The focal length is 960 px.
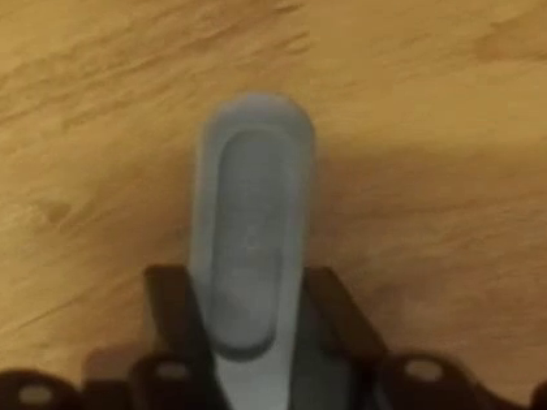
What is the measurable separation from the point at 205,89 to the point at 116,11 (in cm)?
2.7

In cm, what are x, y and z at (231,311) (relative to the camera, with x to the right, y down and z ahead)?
(-0.7, 1.8, 16.5)

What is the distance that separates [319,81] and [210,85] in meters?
0.03

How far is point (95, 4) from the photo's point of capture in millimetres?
210

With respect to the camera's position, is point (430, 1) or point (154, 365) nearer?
point (154, 365)

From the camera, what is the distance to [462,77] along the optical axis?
230 millimetres

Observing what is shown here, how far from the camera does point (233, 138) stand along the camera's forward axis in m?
0.16

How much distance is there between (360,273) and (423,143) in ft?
0.12

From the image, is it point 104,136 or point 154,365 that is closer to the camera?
point 154,365

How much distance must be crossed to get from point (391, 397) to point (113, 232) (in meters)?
0.12

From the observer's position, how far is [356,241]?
24.4 centimetres

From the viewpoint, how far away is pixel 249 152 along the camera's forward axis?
158 mm

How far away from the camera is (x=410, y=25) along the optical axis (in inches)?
8.76

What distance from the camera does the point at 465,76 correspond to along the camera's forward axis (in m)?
0.23

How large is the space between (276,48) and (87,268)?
0.232 feet

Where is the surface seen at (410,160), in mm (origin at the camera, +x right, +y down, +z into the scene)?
(31, -10, 237)

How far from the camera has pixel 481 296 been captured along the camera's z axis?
0.836ft

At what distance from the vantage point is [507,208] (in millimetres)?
245

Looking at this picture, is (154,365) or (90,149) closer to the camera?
(154,365)

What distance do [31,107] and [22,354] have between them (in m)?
0.07

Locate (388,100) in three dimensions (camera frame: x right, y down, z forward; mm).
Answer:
(25, -24, 229)
